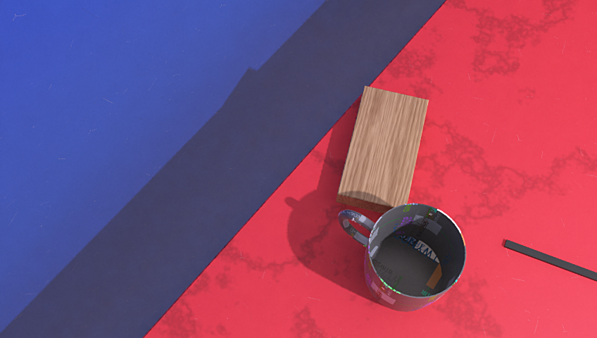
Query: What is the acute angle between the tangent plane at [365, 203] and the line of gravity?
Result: About 1°
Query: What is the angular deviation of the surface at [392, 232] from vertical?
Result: About 6°
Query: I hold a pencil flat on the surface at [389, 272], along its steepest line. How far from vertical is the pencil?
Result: About 90°
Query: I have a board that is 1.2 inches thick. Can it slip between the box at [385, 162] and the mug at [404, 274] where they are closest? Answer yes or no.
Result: No
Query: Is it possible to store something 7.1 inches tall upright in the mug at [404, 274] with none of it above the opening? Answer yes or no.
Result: No
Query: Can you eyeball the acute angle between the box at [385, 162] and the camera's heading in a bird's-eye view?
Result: About 14°
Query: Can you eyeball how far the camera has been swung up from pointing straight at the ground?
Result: About 22°
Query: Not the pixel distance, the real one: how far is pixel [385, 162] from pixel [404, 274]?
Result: About 4.9 inches
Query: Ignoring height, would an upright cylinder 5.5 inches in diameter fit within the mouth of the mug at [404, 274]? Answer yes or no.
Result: No
